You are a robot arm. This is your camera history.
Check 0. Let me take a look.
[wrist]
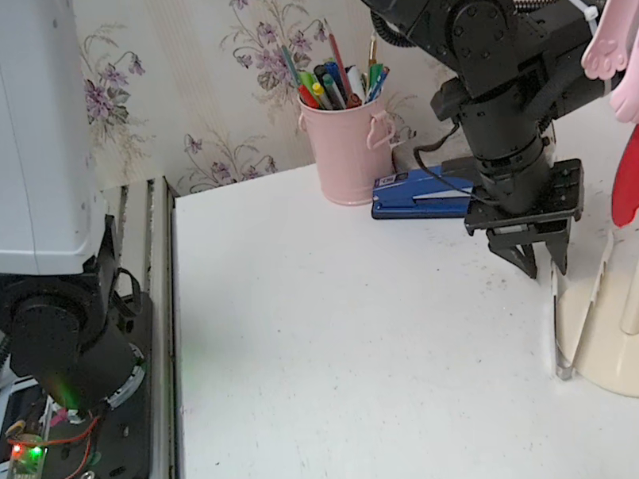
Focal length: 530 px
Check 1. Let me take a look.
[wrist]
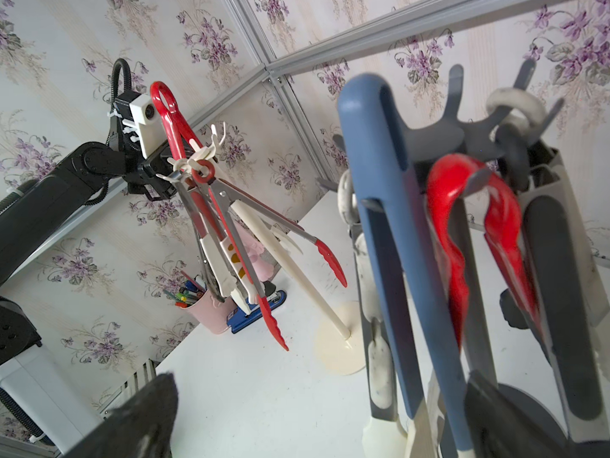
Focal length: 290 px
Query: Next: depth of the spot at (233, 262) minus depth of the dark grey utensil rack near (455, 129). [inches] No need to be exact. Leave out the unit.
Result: 9
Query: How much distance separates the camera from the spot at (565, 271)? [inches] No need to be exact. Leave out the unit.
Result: 4
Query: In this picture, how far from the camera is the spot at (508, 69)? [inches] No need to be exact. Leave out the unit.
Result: 16
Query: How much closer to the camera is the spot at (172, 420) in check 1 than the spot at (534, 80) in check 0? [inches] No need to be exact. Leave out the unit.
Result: 10
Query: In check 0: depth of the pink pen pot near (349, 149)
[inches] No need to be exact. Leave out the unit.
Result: 24
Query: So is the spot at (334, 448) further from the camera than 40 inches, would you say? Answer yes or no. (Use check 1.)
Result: No.
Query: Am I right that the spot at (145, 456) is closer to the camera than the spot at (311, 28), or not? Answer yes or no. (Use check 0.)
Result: Yes.
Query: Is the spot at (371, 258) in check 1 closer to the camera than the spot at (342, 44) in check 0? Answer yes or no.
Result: Yes.
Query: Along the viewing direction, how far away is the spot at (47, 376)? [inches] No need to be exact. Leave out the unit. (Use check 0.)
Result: 18
